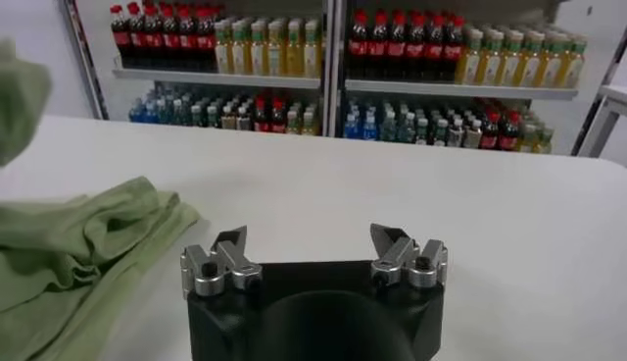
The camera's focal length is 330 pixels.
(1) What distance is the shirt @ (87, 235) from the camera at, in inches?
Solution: 11.7
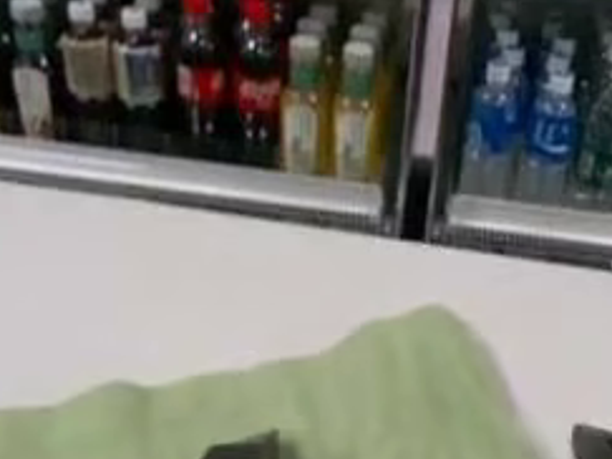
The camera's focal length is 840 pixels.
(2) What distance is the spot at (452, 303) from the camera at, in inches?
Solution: 10.8
